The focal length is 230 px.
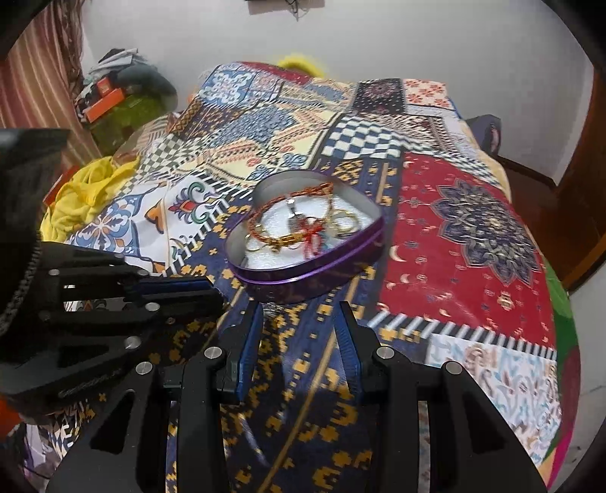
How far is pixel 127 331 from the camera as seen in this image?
8.4 cm

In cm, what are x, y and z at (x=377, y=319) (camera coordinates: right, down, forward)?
(4.6, 3.8, 12.2)

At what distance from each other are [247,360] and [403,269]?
0.363 feet

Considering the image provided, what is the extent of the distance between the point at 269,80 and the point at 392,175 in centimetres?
46.8

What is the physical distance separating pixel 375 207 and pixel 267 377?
4.64 inches

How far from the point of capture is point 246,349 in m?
0.083

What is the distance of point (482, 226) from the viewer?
5.70 inches

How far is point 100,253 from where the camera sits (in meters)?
0.116

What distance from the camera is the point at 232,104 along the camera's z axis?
0.468 metres

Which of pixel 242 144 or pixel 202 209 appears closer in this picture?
pixel 202 209

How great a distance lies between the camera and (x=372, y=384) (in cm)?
6.5

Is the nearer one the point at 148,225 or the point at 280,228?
the point at 280,228

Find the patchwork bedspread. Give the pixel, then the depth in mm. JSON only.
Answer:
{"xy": [455, 235], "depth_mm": 146}

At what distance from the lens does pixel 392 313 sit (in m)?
0.123

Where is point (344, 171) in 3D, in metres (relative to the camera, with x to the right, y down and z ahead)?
(0.047, -0.077, 0.214)

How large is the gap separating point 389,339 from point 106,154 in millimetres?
2011

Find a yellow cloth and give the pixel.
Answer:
[87,193]

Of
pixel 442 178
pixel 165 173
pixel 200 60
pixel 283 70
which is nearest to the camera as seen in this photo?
pixel 442 178

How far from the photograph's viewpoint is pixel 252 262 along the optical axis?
13.9 cm
